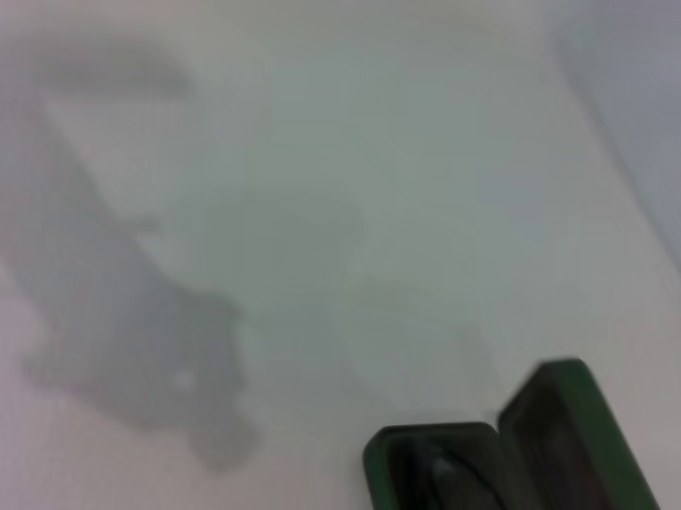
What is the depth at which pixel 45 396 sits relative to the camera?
0.687ft

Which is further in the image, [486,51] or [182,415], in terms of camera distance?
[486,51]

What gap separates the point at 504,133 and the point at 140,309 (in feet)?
0.786

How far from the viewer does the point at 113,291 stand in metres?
0.237

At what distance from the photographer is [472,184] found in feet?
1.132

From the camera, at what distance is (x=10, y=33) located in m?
0.278

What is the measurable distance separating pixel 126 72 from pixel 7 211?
8.9 cm

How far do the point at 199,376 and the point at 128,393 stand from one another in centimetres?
2.5

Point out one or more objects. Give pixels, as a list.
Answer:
- case [500,458]

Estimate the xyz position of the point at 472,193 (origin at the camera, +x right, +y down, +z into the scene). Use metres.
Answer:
(0.066, -0.033, 0.341)

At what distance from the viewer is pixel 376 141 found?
0.333m

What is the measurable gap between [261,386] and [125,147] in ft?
0.381

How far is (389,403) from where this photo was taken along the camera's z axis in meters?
0.256

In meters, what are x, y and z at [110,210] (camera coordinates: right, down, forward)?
(-0.093, -0.018, 0.253)

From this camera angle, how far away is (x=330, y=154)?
1.034 feet

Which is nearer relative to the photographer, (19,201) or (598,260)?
(19,201)

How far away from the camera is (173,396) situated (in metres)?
0.225
